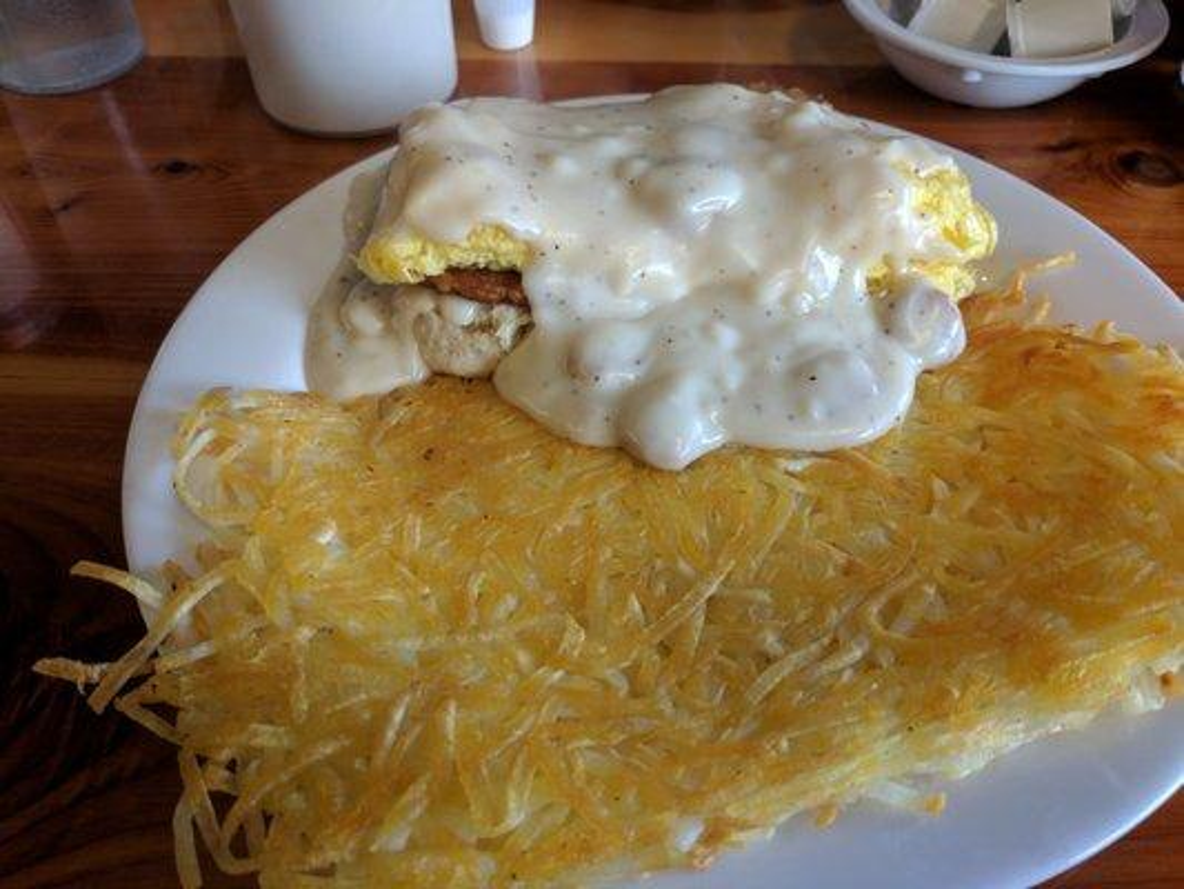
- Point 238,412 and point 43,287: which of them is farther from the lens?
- point 43,287
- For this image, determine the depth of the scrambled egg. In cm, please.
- 43.4cm
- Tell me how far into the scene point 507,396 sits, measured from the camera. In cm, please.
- 43.6cm
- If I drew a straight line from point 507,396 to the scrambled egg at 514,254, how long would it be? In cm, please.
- 3.7cm
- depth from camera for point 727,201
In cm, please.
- 43.4cm
